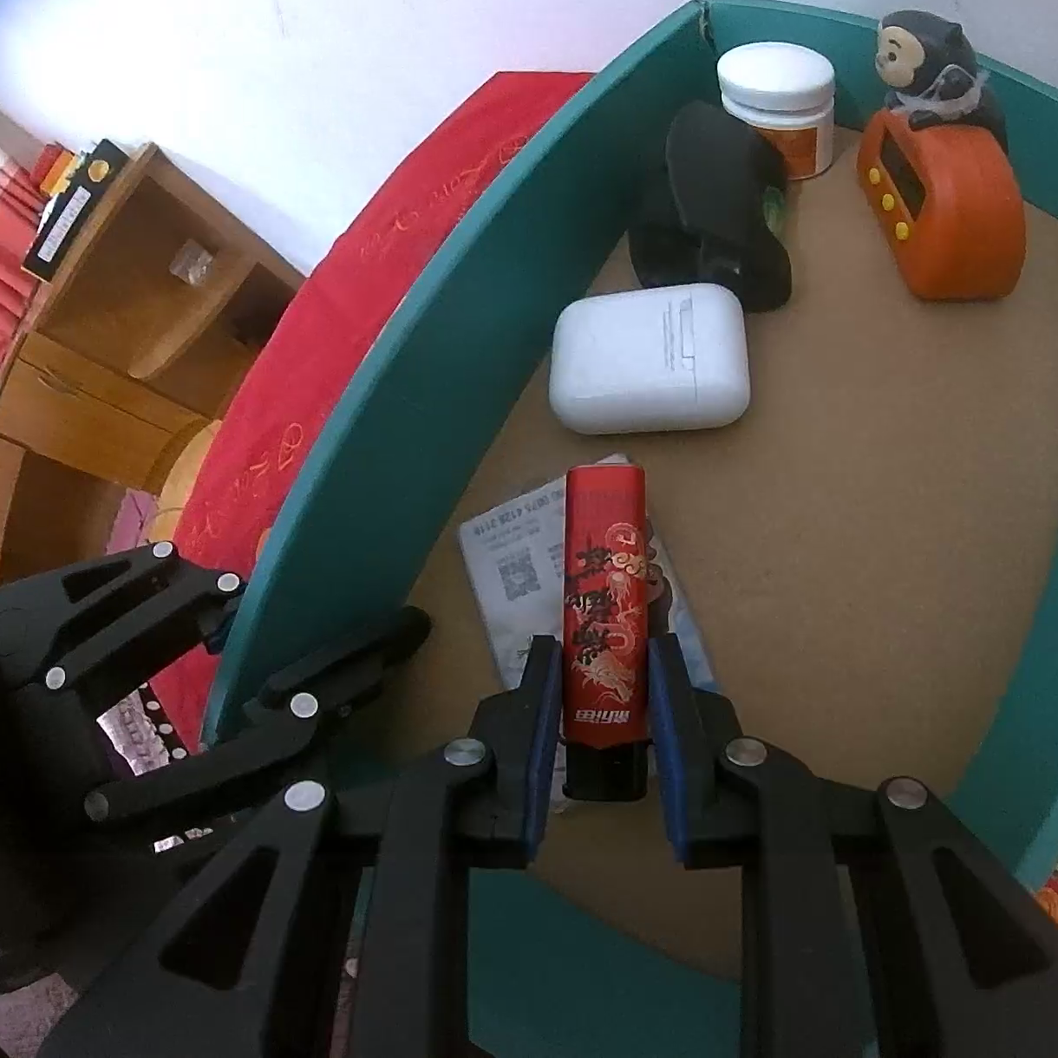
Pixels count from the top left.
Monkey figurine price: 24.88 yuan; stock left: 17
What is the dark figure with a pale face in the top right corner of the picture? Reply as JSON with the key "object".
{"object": "monkey figurine"}
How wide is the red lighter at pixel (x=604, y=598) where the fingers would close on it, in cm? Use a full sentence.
The red lighter at pixel (x=604, y=598) is approximately 1.7 centimeters in width.
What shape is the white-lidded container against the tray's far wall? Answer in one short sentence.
The container is cylindrical.
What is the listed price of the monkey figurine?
24.88 yuan
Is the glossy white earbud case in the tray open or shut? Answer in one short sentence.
The white earbud case is shut.
